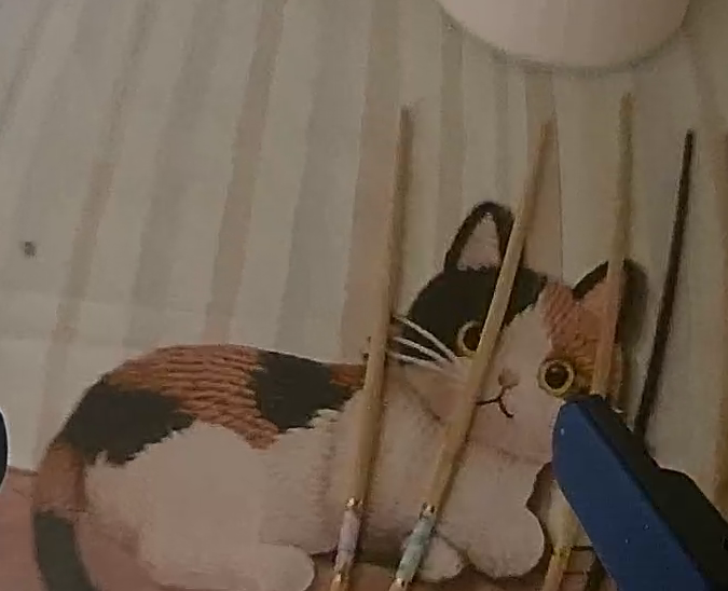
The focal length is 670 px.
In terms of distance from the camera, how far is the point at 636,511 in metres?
0.09

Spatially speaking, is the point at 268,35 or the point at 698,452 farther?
the point at 268,35

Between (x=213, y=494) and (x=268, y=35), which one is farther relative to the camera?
(x=268, y=35)

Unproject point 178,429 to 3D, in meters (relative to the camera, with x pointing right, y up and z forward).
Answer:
(-0.071, -0.054, 0.248)

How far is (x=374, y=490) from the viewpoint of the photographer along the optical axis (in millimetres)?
236

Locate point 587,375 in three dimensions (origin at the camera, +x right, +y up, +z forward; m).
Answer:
(0.085, -0.032, 0.242)

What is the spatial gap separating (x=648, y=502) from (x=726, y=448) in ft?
0.60

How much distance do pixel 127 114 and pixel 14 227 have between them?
0.08 meters

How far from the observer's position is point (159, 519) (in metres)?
0.24

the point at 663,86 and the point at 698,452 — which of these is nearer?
the point at 698,452

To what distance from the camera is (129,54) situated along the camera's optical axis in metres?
0.30

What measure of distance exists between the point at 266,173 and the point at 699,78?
0.21 meters

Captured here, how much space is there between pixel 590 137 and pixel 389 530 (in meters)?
0.18

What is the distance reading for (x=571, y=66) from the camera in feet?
0.90

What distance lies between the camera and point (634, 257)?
25.5 centimetres

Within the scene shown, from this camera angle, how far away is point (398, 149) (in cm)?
27.7

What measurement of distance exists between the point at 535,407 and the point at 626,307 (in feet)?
0.18

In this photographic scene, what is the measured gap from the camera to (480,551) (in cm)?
22.6

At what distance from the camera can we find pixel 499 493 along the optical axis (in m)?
0.23

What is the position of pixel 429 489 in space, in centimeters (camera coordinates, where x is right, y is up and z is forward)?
(2.5, -7.1, 23.4)

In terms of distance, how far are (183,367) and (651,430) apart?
7.28 inches
